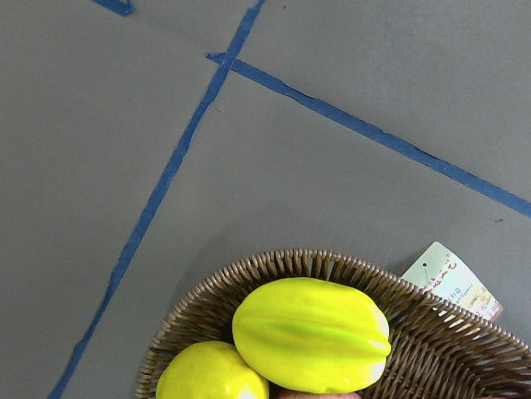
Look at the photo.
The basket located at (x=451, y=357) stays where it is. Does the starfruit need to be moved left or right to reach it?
right

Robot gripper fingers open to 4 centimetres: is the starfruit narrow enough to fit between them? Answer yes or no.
no

